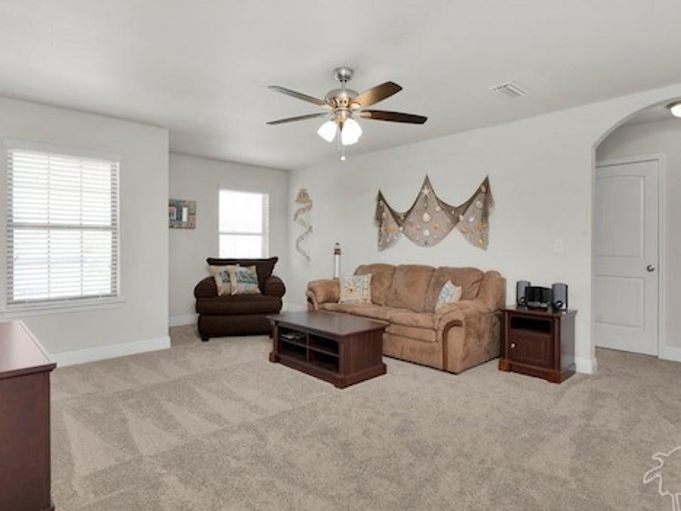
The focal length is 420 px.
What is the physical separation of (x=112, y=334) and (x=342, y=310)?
2.44m

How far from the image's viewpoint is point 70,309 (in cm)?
424

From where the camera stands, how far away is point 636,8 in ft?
7.25

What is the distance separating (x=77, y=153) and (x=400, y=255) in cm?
378

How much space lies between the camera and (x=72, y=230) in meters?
4.25

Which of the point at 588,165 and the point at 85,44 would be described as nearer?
the point at 85,44

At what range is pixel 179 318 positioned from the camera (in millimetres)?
6310

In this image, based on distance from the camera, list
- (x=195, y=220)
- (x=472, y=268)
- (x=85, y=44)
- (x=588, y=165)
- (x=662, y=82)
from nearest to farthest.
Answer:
(x=85, y=44)
(x=662, y=82)
(x=588, y=165)
(x=472, y=268)
(x=195, y=220)

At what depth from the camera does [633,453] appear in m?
2.39

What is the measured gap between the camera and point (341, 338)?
351 centimetres

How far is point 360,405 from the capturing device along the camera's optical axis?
3118mm

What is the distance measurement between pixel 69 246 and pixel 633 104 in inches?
212

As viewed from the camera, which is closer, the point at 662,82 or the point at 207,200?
the point at 662,82

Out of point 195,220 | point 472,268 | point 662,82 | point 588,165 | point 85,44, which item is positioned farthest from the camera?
point 195,220

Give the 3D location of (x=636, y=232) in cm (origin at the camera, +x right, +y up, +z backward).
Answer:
(321, 26, -448)

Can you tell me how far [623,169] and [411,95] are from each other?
2.72 meters

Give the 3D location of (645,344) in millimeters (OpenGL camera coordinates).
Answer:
(3263, -944, -4459)

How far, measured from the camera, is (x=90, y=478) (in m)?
2.21

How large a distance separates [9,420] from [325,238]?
5.23m

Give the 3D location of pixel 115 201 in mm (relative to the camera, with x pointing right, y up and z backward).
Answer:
(-2359, 573, -4502)

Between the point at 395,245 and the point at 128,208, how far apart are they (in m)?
3.20

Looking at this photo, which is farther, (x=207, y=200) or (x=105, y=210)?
(x=207, y=200)

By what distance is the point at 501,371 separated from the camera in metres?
3.89
